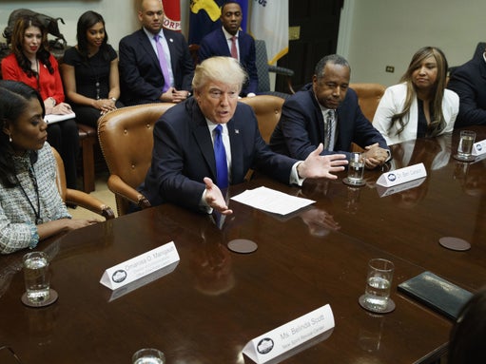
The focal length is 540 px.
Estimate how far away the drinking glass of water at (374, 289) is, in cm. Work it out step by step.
Edges: (376, 258), (376, 314)
Real size ≈ 14.2 cm
Size in the image = 314 − 258 = 56 px
Depth = focal length × real size ÷ size in the image = 540 × 14.2 ÷ 56 = 136.9 cm
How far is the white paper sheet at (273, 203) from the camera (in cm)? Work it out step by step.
Edges: (230, 198), (315, 202)
Real size ≈ 31.4 cm
Size in the image = √((315 − 230)² + (202 − 198)²) = 85 px
Depth = focal length × real size ÷ size in the image = 540 × 31.4 ÷ 85 = 199.5 cm
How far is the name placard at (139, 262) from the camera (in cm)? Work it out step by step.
Edges: (100, 284), (177, 249)
Real size ≈ 22.9 cm
Size in the image = √((177 − 100)² + (284 − 249)²) = 85 px
Depth = focal length × real size ÷ size in the image = 540 × 22.9 ÷ 85 = 145.5 cm
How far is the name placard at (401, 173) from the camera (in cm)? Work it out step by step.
Edges: (375, 183), (425, 169)
Real size ≈ 21.7 cm
Size in the image = √((425 − 375)² + (183 − 169)²) = 52 px
Depth = focal length × real size ÷ size in the image = 540 × 21.7 ÷ 52 = 225.3 cm
